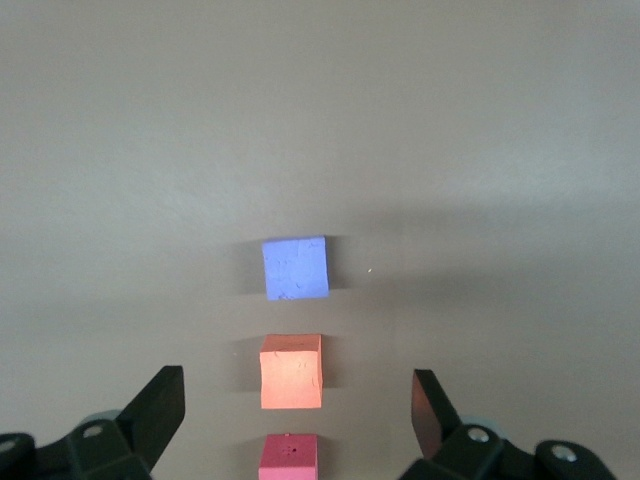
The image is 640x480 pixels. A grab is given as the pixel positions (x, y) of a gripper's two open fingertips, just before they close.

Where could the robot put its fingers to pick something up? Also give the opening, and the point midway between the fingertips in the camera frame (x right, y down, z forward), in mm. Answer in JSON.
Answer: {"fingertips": [[256, 368], [329, 367]], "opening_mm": 80, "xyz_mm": [-34, 136, 426]}

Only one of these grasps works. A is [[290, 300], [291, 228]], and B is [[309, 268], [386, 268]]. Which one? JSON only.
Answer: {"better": "A", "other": "finger_hits_object"}

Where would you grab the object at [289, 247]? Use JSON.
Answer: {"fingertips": [[259, 266], [337, 263]]}

